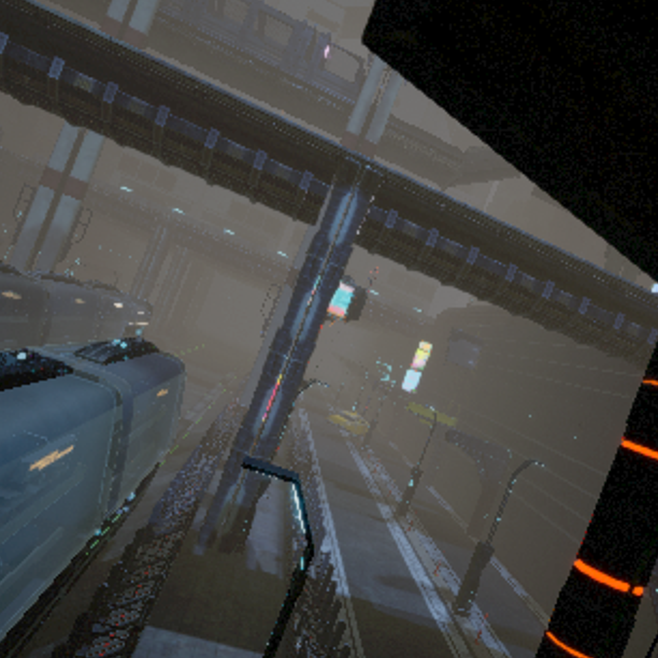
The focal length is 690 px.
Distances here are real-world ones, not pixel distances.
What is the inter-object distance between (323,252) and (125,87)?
21.8 feet

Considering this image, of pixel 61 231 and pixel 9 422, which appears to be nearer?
pixel 9 422

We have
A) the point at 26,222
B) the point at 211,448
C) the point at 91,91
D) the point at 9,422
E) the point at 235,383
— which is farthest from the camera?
the point at 235,383

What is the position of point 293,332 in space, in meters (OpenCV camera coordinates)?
(-0.82, 0.17, 20.62)

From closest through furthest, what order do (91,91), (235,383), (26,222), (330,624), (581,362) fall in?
(330,624)
(91,91)
(581,362)
(26,222)
(235,383)

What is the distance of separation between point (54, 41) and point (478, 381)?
3274 centimetres

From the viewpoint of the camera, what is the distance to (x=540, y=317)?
21.8 meters

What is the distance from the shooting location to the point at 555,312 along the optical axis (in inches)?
841

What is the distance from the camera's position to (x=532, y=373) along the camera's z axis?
3622 cm

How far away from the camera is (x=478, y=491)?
37.8m

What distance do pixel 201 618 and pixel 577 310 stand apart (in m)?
13.9

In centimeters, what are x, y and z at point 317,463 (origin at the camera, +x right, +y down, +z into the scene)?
(-37, 785, 4010)

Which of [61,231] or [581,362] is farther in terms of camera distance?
[61,231]

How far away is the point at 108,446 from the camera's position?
13.5 m

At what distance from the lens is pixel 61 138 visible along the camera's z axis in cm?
4326

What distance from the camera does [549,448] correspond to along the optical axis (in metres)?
30.4

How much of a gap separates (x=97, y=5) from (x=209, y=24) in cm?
636

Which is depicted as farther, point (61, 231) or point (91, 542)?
point (61, 231)

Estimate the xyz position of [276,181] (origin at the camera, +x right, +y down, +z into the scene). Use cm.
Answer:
(-125, -411, 2083)

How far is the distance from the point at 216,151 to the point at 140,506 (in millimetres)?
12570

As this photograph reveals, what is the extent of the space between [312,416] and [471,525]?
95.2ft

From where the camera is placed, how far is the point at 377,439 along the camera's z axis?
61.8m

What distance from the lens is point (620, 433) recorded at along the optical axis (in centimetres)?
2496
